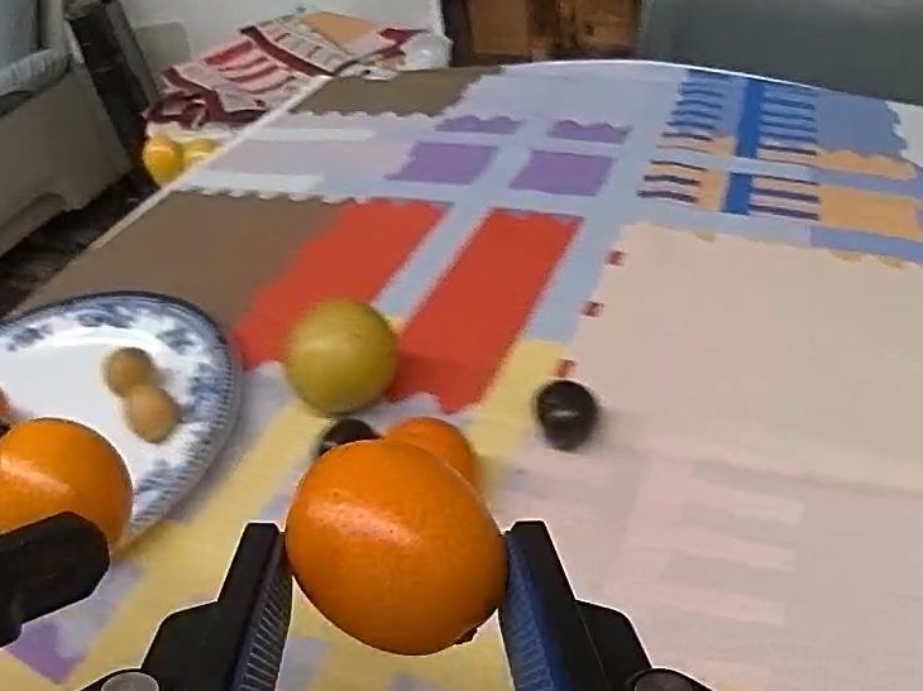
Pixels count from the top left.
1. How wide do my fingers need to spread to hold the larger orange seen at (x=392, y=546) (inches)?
1.3
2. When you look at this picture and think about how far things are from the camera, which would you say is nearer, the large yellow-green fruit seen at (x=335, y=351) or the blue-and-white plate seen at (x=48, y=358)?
large yellow-green fruit
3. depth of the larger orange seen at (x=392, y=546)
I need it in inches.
4.1
